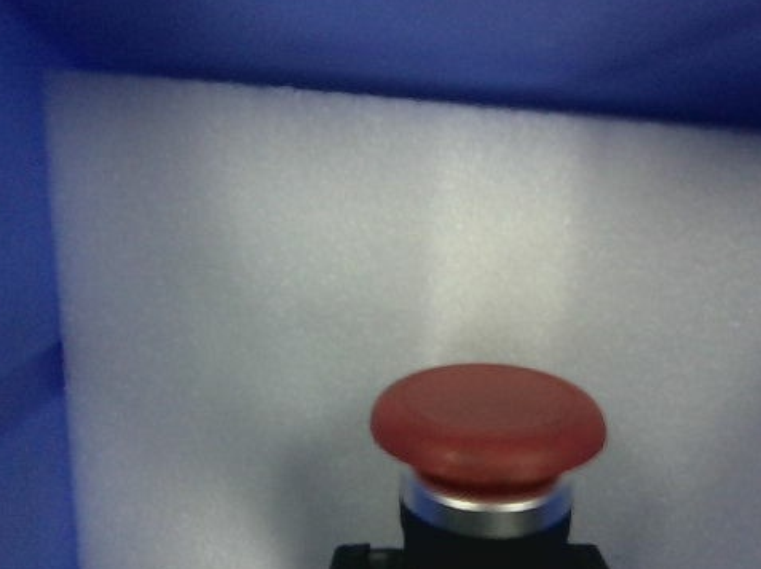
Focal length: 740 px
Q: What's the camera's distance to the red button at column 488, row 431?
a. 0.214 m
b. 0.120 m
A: b
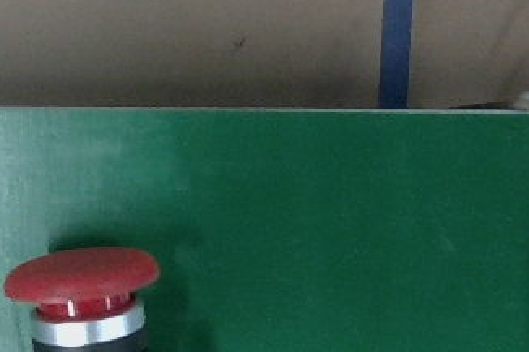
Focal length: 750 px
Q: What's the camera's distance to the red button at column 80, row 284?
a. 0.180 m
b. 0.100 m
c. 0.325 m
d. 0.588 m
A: a
